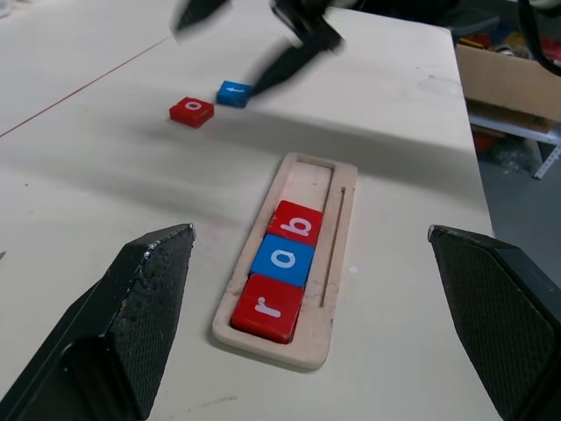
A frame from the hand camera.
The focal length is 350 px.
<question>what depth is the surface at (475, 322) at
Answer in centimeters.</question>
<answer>7.9 cm.</answer>
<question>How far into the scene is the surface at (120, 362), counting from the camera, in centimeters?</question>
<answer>6.0 cm.</answer>
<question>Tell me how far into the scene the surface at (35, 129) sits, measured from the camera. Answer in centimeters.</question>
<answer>28.2 cm.</answer>
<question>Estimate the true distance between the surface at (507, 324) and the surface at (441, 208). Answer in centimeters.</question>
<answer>21.8 cm.</answer>
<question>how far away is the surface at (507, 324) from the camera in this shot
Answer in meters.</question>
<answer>0.068 m.</answer>
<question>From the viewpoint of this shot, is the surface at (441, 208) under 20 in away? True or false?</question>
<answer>True.</answer>
